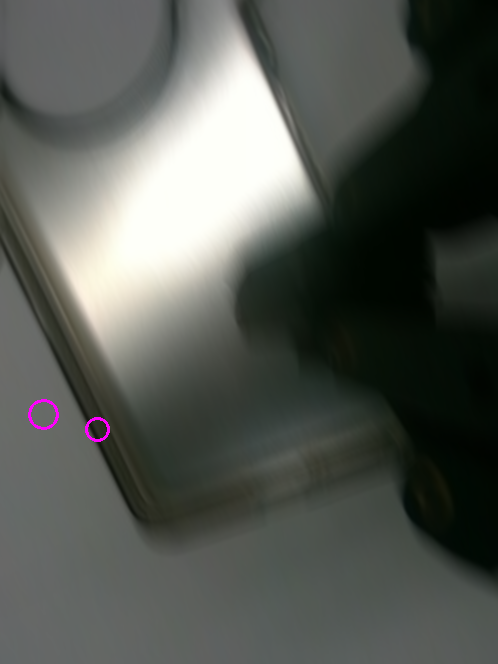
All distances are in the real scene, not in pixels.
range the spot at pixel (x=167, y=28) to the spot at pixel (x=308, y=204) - 0.056 m
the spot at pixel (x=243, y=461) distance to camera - 0.123 m
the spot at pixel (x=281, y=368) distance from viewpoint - 0.118 m
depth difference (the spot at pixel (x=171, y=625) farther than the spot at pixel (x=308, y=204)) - 0.023 m
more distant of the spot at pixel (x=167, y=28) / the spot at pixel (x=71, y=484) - The spot at pixel (x=71, y=484)
